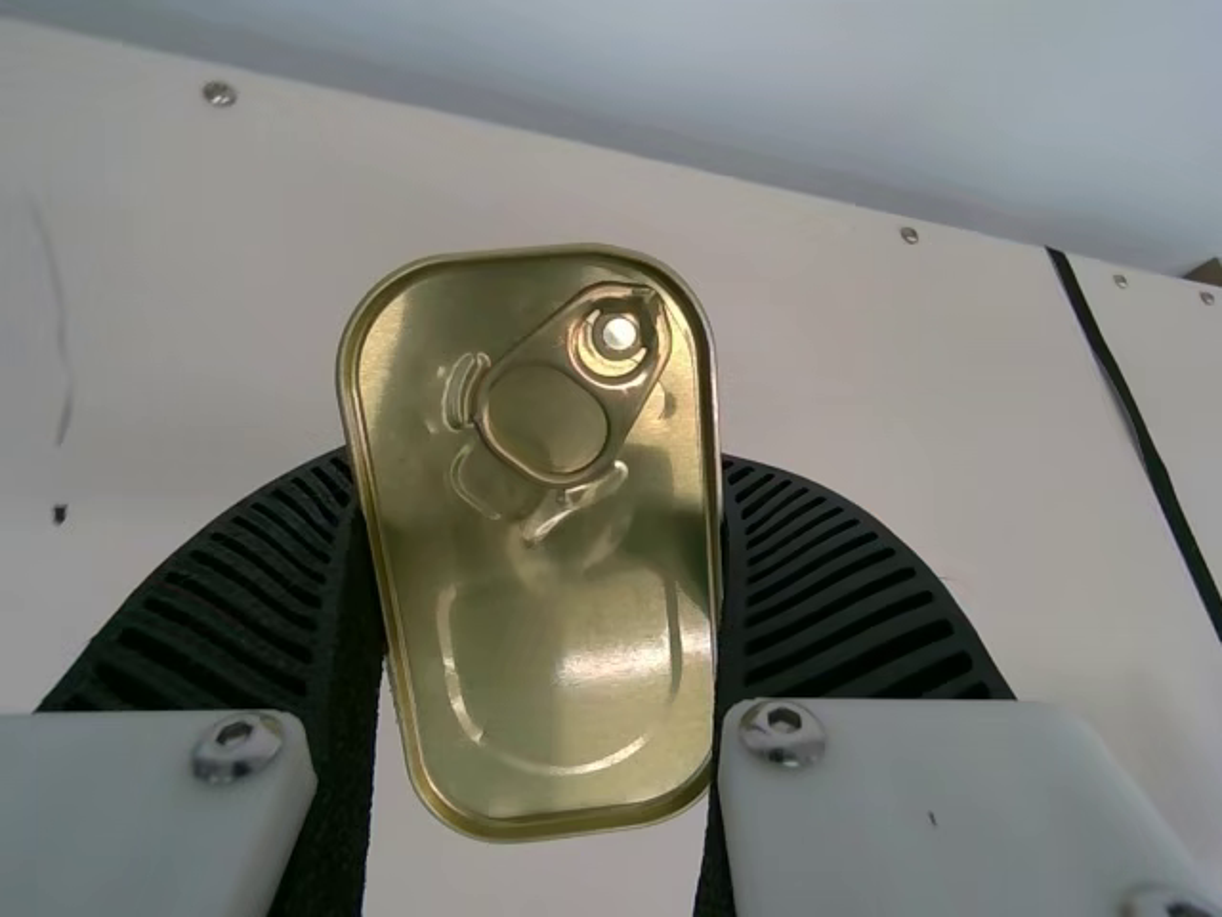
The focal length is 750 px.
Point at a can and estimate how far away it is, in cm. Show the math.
Position in the image: (527, 400)
Endpoints: (516, 252), (562, 834)
Size in the image = sqrt((562 - 516)^2 + (834 - 252)^2) = 584 px
Physical size: about 8.9 cm
Distance = focal length * physical size / size in the image = 750 * 8.9 / 584 = 11.4 cm
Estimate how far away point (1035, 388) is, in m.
0.536
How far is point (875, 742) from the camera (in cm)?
6.6
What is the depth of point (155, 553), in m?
0.262
